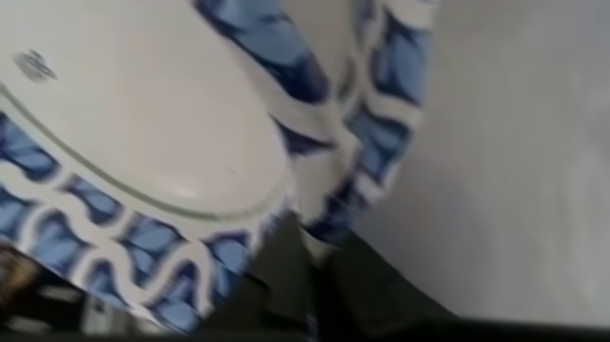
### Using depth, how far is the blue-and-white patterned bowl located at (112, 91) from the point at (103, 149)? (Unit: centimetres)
2.0 cm

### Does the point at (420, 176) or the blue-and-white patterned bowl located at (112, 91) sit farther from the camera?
The point at (420, 176)

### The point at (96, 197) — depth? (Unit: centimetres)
15.4 cm

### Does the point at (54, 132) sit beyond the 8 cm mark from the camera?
Yes

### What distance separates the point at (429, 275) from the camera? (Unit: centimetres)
23.4 cm

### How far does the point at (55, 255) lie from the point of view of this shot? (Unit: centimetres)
14.9 cm

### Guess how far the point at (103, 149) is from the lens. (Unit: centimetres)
15.3 cm

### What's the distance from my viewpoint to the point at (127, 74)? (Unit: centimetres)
14.2 cm

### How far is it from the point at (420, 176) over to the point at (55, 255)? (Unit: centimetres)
14.3 cm

